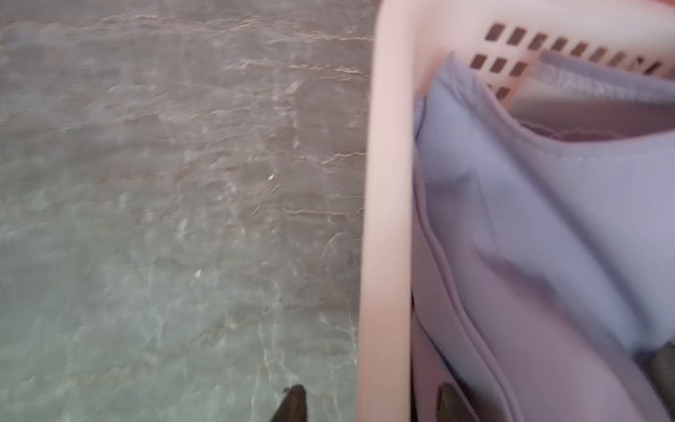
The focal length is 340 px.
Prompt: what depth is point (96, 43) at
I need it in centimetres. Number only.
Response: 21.2

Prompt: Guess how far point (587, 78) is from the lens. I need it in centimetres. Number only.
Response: 11.6

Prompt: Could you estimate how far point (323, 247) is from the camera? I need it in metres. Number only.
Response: 0.198

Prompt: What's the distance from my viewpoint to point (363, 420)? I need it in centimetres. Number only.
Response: 8.0

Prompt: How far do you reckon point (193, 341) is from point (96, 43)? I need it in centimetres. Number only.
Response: 17.0

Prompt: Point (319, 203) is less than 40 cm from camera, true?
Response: Yes.

